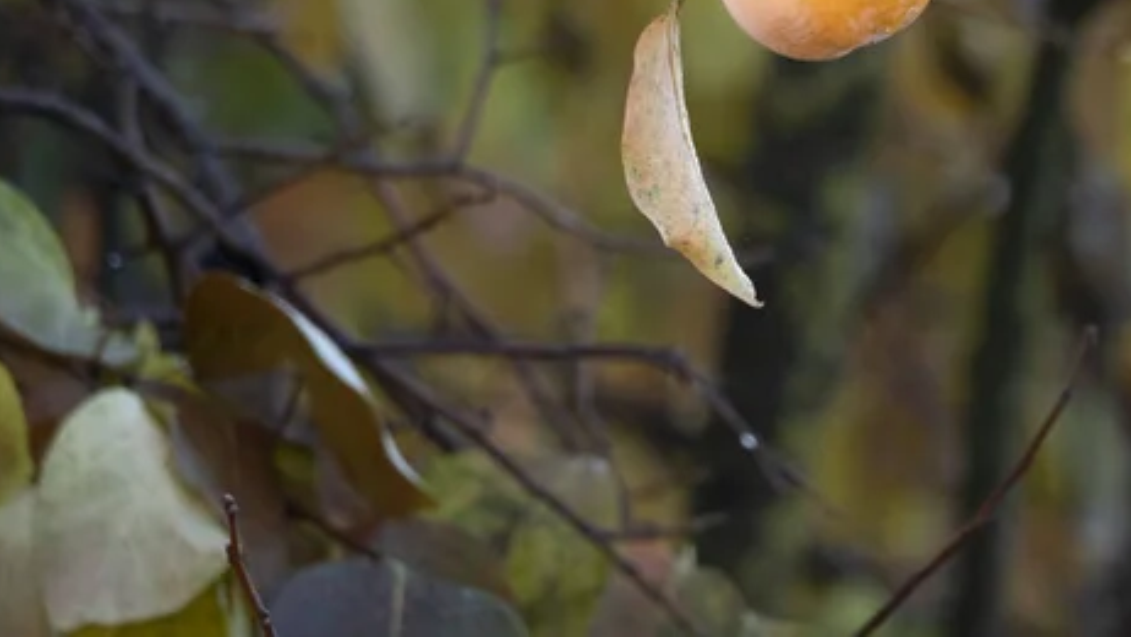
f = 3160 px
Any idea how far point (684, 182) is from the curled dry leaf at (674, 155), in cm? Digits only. 0.9
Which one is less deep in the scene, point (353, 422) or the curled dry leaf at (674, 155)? curled dry leaf at (674, 155)
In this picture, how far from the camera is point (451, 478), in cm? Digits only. 118.5
